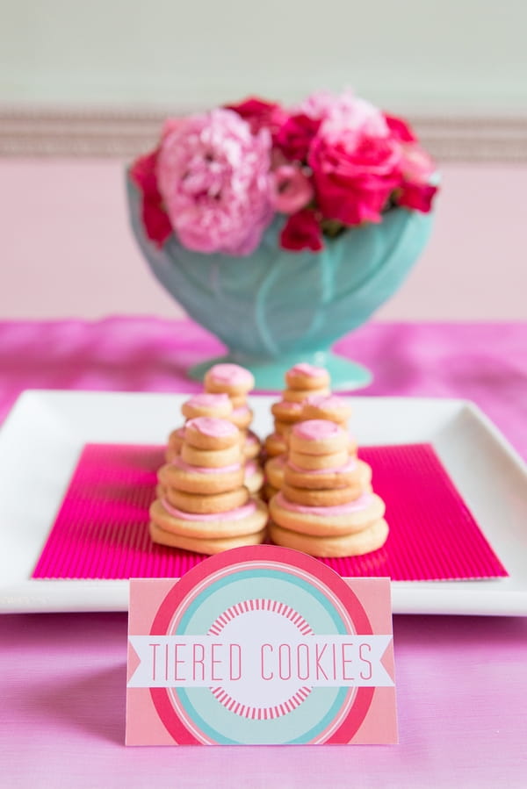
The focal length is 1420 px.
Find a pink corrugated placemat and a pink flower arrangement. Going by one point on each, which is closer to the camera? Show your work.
Pink corrugated placemat: at (131, 553), depth ≈ 63.4 cm
Pink flower arrangement: at (280, 173), depth ≈ 84.0 cm
Depths: 63.4 < 84.0
Answer: pink corrugated placemat
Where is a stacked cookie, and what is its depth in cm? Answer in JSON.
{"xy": [206, 492], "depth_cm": 63.8}
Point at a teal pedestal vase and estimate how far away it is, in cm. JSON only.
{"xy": [288, 294], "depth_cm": 89.4}
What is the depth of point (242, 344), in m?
0.933
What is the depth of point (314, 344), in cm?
93.7
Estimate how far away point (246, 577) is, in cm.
52.6
